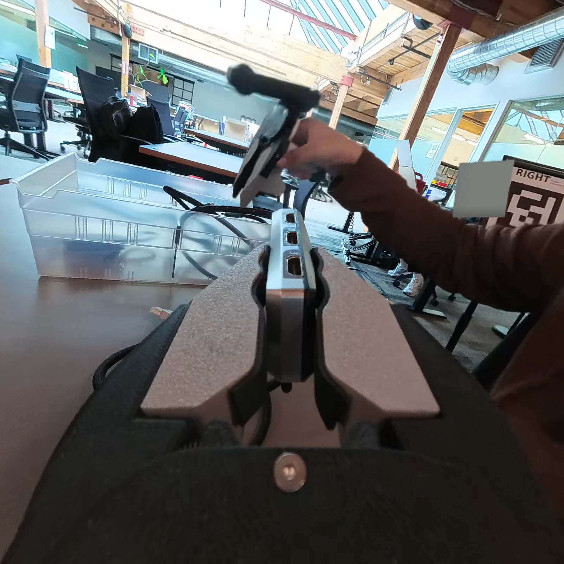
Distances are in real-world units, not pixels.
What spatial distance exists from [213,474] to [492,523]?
1.79 inches

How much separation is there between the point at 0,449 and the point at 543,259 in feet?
1.880

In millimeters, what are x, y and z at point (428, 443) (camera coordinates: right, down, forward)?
(30, 33, 57)

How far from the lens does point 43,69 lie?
2.850m

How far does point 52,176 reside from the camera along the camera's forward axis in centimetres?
34.3

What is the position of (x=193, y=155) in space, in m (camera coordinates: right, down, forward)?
(-0.574, -0.829, 1.856)

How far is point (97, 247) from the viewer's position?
1.030 ft

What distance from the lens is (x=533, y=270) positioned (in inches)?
15.13

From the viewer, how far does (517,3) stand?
3329mm

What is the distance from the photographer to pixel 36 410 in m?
0.194

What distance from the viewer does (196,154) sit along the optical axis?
6.443 ft

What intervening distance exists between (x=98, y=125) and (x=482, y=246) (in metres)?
2.198

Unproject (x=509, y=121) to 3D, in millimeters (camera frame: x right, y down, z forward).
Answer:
(3375, -2384, 3988)

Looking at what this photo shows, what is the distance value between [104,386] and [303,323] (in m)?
0.058

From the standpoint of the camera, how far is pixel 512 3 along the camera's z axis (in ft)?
10.949

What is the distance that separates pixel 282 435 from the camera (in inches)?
8.68

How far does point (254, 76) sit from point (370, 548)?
0.430 m
